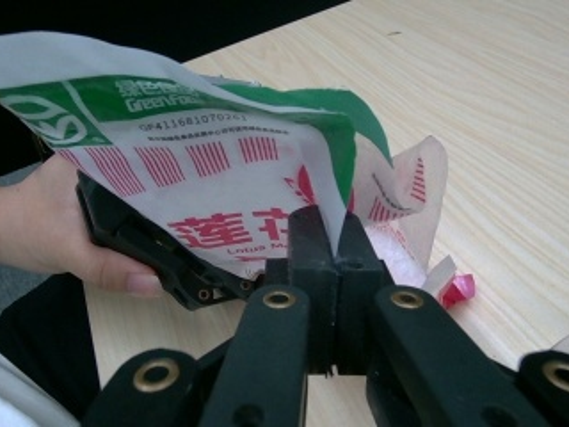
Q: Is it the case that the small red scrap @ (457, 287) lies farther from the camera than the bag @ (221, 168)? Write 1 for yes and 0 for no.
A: 1
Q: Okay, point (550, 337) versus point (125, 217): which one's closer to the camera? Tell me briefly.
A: Point (125, 217), by the look of it.
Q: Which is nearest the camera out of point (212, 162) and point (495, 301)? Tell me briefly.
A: Pretty sure it's point (212, 162).
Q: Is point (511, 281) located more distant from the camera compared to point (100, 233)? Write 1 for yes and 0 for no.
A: 1
